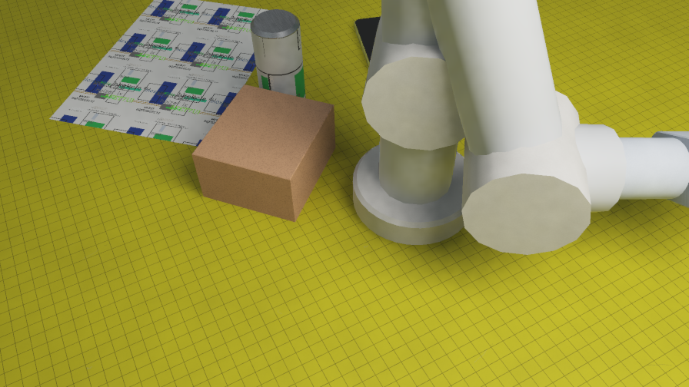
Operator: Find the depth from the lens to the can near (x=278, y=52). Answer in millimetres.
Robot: 658
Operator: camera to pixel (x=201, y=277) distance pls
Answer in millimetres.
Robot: 602
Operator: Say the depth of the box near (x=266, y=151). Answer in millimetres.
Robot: 623
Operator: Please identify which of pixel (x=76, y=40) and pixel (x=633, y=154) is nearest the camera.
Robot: pixel (x=633, y=154)
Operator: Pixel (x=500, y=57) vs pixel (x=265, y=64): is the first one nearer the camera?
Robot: yes
